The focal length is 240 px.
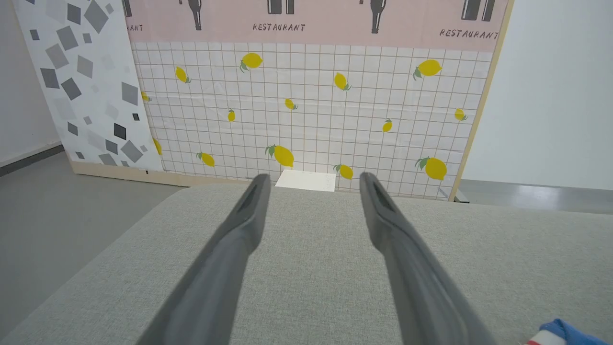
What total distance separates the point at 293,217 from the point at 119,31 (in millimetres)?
997

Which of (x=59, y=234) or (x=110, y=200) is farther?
(x=110, y=200)

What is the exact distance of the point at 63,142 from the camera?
1.111 metres

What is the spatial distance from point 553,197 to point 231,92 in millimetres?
1538

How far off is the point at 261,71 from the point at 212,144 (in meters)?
0.379

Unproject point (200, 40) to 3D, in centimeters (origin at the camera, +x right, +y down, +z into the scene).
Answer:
(-36.6, -43.1, 81.0)

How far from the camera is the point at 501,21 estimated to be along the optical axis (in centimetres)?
66.6

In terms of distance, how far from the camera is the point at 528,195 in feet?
3.495

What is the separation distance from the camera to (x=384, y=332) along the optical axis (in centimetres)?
20.6

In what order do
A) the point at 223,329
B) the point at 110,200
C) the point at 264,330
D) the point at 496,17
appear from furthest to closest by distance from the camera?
the point at 110,200
the point at 496,17
the point at 264,330
the point at 223,329

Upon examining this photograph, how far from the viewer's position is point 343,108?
843mm

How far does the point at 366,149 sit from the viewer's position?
896mm

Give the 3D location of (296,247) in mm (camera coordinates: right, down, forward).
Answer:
(-11, 111, 302)

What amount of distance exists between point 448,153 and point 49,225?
160.0 cm

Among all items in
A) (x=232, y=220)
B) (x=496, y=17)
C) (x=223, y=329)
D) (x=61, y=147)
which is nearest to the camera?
(x=223, y=329)

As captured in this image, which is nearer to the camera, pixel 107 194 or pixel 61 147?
pixel 107 194

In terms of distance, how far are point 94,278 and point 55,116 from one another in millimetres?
1258

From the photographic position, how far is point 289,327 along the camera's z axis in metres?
0.211

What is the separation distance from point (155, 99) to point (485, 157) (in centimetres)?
144.4

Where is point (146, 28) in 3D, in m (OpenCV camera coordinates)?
(-0.571, -0.484, 0.818)

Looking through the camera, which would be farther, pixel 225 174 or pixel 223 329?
pixel 225 174

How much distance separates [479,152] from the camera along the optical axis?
102.2 cm

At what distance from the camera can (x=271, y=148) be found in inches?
37.63
